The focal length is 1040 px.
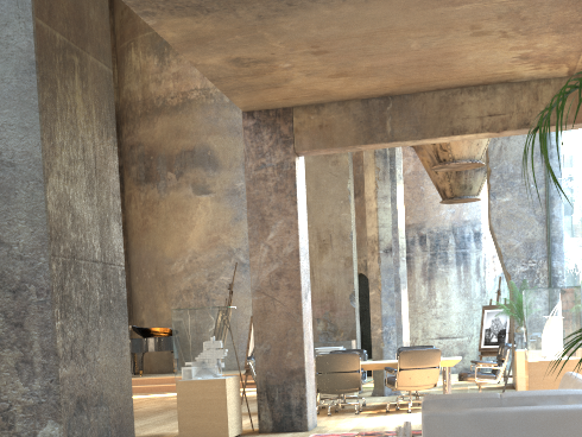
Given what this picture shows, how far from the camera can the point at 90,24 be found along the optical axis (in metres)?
5.94

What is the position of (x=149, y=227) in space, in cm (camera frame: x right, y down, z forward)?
(-369, 23, 2741)

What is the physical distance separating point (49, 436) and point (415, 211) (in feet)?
70.1

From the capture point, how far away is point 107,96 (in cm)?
610

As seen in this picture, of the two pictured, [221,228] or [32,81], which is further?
[221,228]

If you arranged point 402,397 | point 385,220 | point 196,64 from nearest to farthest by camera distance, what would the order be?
1. point 196,64
2. point 402,397
3. point 385,220

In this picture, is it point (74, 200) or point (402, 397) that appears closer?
point (74, 200)

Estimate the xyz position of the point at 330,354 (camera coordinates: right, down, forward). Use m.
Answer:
(0.56, 1.87, 14.49)

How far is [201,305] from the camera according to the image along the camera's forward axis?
1045 inches

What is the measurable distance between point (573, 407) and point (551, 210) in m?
18.7

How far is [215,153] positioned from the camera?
2690 centimetres

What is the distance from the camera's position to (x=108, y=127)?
19.9 feet

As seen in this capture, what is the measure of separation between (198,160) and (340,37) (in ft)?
56.0

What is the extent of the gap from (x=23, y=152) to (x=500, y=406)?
3.64 m

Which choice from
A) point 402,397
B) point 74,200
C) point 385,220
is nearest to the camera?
point 74,200

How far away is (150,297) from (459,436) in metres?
21.0

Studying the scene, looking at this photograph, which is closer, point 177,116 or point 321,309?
point 321,309

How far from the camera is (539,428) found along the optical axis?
268 inches

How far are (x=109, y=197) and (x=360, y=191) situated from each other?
20869 mm

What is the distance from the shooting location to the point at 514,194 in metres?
18.6

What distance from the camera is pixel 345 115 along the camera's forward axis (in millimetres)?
12690

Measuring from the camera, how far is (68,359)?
5.11 metres

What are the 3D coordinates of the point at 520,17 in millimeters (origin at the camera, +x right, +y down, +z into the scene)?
(2002, -1717, 9873)
